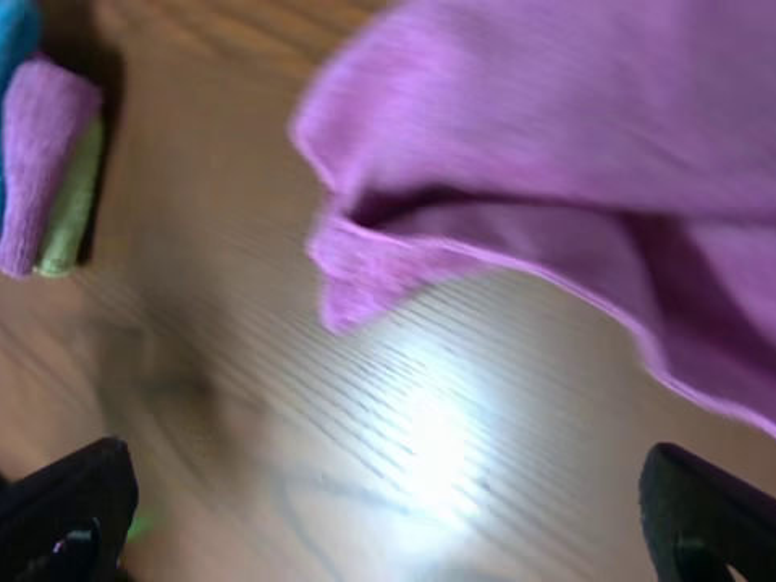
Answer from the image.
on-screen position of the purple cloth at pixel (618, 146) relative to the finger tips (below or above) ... Above.
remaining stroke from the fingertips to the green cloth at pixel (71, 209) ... 25.2 centimetres.
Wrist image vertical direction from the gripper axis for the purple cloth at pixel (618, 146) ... Up.
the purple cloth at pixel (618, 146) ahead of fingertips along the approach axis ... 10.6 centimetres.
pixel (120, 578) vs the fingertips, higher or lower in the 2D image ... Lower.
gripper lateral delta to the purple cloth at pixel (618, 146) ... 7.8 centimetres to the right.
